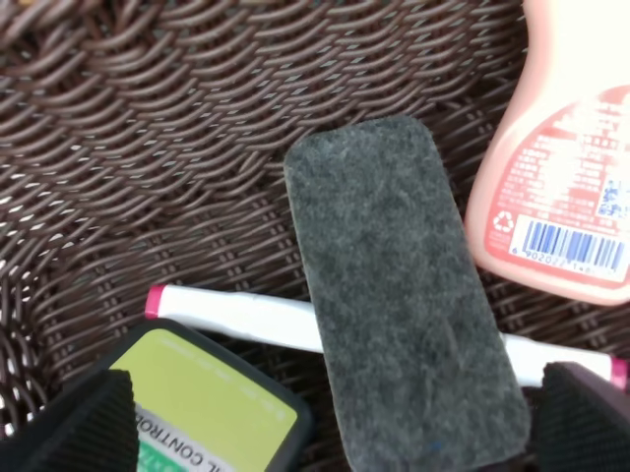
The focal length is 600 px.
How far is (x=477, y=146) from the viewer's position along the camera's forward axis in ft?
0.815

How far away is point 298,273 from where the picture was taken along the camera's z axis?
0.803ft

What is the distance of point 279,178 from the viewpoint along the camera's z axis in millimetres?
252
